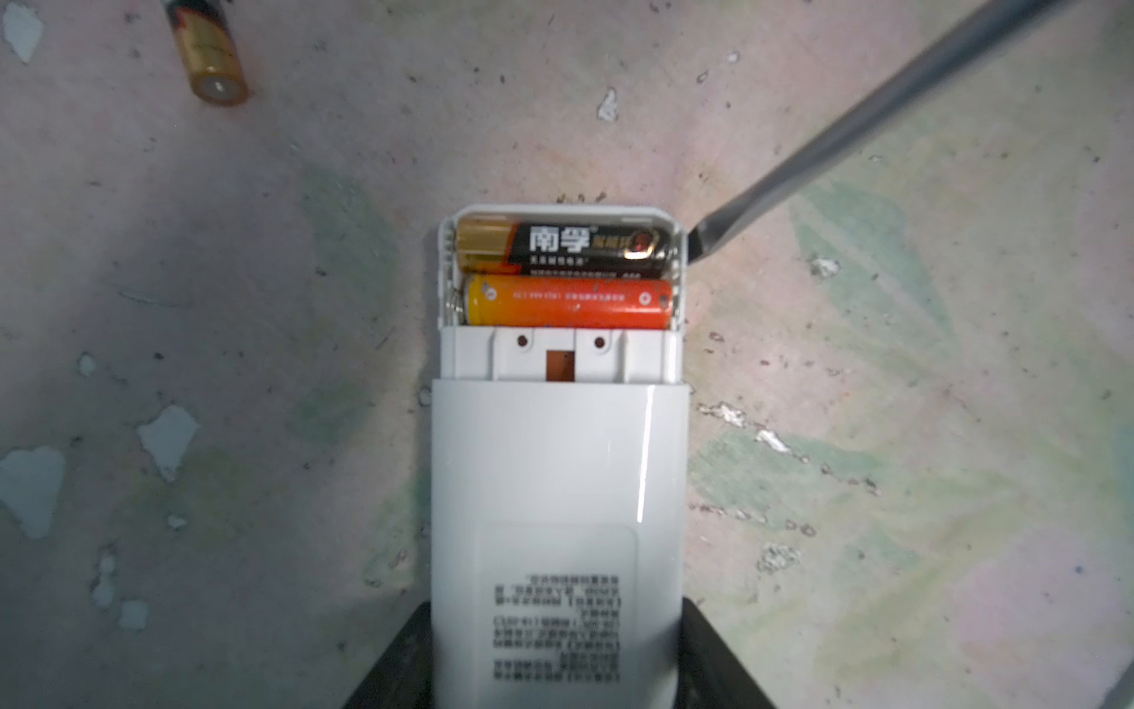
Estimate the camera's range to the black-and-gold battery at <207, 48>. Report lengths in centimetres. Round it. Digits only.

8

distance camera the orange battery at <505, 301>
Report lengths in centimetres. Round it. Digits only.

8

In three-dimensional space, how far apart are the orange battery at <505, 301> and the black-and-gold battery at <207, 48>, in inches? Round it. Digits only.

3

